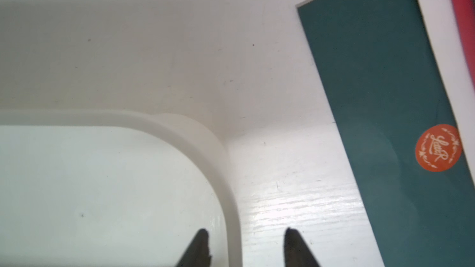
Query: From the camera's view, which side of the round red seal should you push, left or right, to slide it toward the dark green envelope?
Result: Right
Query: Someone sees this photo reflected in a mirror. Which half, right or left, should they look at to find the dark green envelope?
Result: Left
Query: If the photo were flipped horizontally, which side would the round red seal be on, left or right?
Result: Left
